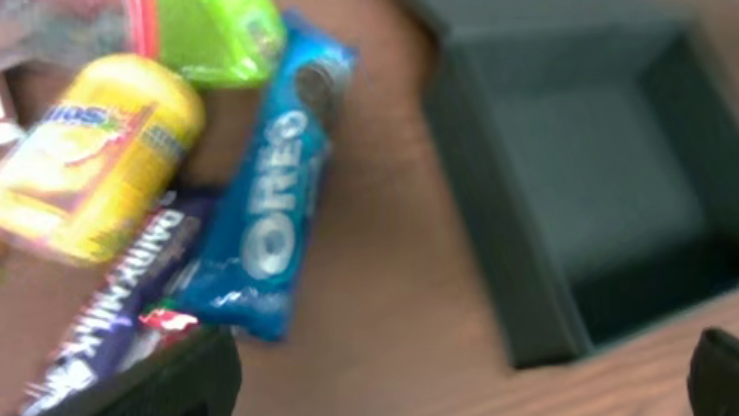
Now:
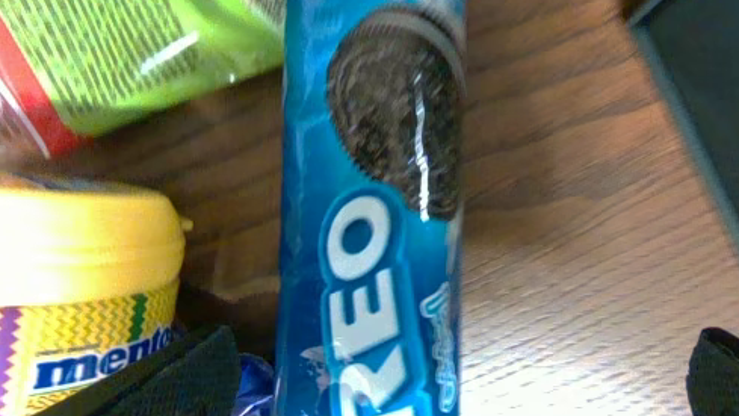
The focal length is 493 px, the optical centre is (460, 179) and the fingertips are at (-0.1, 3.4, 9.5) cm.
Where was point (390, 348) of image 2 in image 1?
[293, 170]
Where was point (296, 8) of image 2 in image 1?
[287, 55]
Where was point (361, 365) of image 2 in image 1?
[280, 171]
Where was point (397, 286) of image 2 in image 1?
[303, 147]
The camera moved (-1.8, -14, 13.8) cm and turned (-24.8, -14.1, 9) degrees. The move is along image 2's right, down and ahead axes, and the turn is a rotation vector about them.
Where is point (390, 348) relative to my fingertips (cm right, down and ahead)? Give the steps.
In image 1: (293, 170)
Lens distortion: small
Corrected for the turn = (293, 170) rotated by (24.8, 14.1, -9) degrees = (395, -34)
Shift in y = -34 - 348 = -382 px
Pixels from centre = -34 - 179 = -213 px
Depth = (focal length * move down - pixels from centre * move ahead) / shift = (493 * (-14) - (-213) * 13.8) / (-382) = (-6902 - (-2939.4)) / (-382) = -3962.6 / (-382) = 10.4 cm
Right of the camera = (x - centre x) * depth / focal length = (390 - 460) * 10.4 / 493 = -1.5 cm
Down from the camera = (y - centre y) * depth / focal length = (348 - 179) * 10.4 / 493 = 3.6 cm
From the fingertips = (right, down, depth) - fingertips = (-1.5, 3.6, 10.4) - (-0.1, 3.4, 9.5) = (-1.4, 0.2, 0.9) cm
Between the fingers? maybe
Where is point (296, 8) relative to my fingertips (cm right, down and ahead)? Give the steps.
In image 1: (287, 55)
Lens distortion: small
Corrected for the turn = (287, 55) rotated by (24.8, 14.1, -9) degrees = (355, -173)
Shift in y = -173 - 8 = -181 px
Pixels from centre = -173 - 179 = -352 px
Depth = (focal length * move down - pixels from centre * move ahead) / shift = (493 * (-14) - (-352) * 13.8) / (-181) = (-6902 - (-4857.6)) / (-181) = -2044.4 / (-181) = 11.3 cm
Right of the camera = (x - centre x) * depth / focal length = (296 - 460) * 11.3 / 493 = -3.8 cm
Down from the camera = (y - centre y) * depth / focal length = (8 - 179) * 11.3 / 493 = -3.9 cm
From the fingertips = (right, down, depth) - fingertips = (-3.8, -3.9, 11.3) - (-0.1, 3.4, 9.5) = (-3.7, -7.3, 1.8) cm
Between the fingers? no
